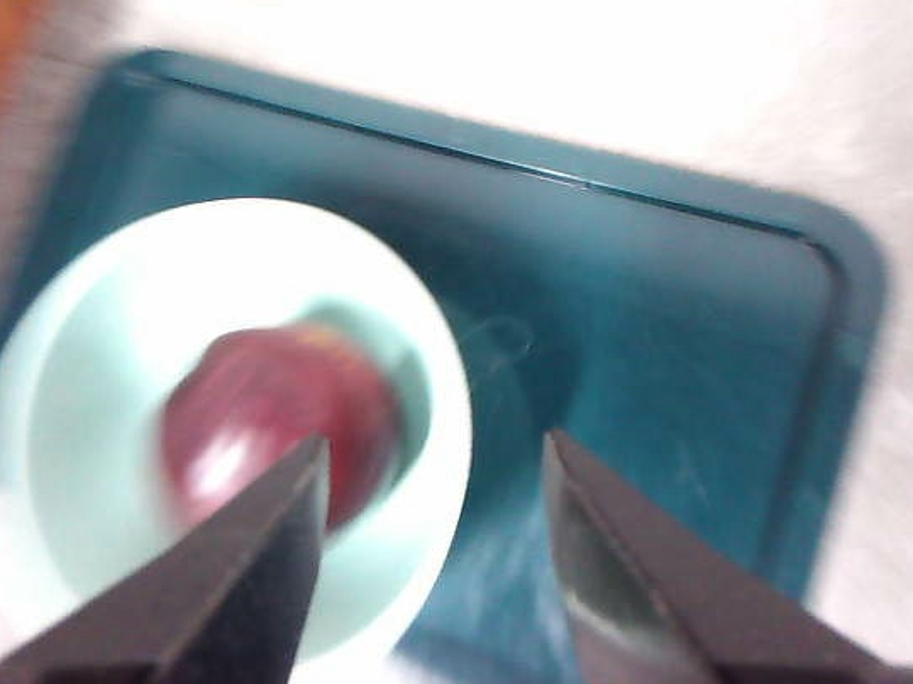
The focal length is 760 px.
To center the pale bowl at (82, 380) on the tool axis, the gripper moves 9.6 centimeters left and 3.0 centimeters down.
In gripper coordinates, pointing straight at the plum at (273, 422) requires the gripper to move down.
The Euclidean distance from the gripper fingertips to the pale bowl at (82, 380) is 12.9 centimeters.
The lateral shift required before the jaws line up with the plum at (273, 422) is 3.8 centimeters left.
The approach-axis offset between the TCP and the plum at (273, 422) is 4.9 centimeters.
